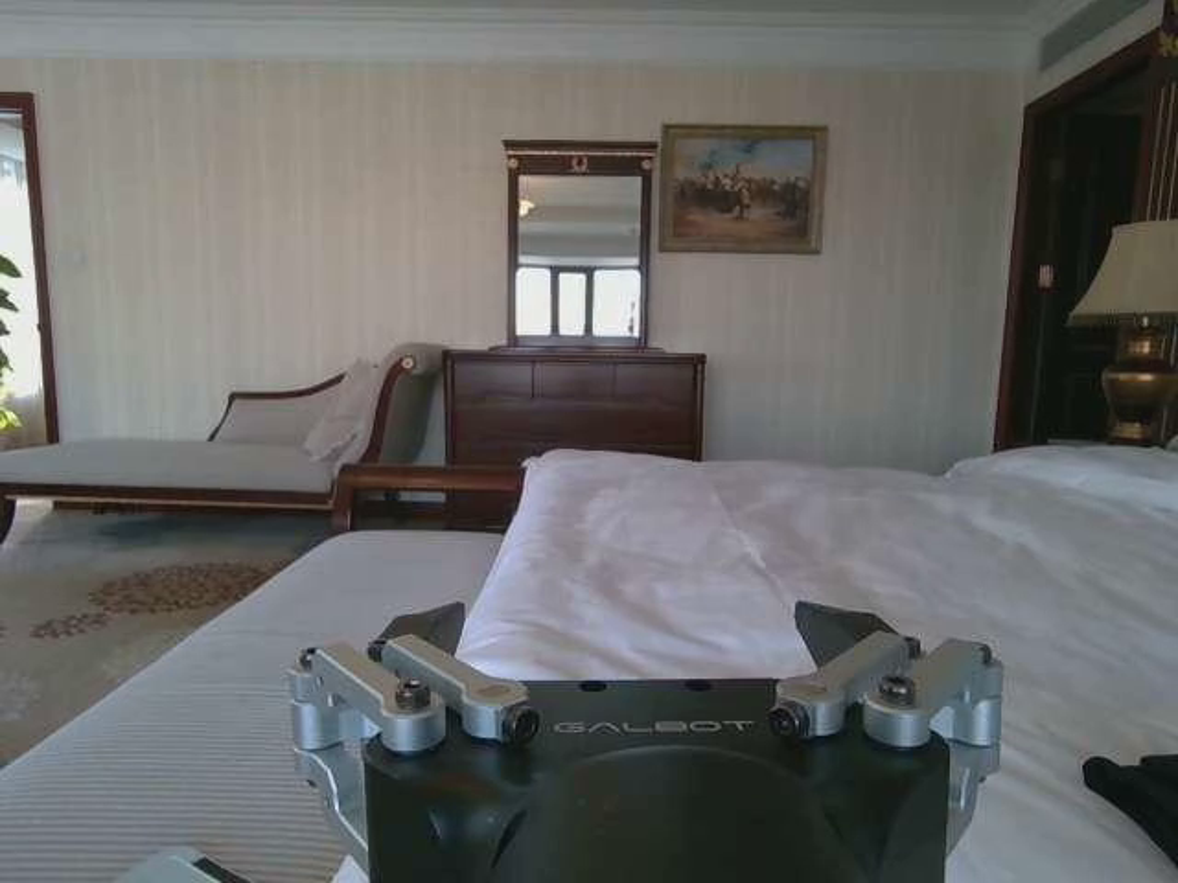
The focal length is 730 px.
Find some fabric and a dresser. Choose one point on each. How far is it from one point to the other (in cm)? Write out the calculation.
Fabric: at (645, 565), depth ≈ 84.9 cm
Dresser: at (518, 403), depth ≈ 323.5 cm
Gap across the image ≈ 52.7 cm
Depth gap = 323.5 - 84.9 = 238.6 cm
Total distance = √(gap across the image² + depth gap²) = √(52.7² + 238.6²) = 244.4 cm
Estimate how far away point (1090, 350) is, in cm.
343.3
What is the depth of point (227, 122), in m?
3.557
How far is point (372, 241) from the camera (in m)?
3.624
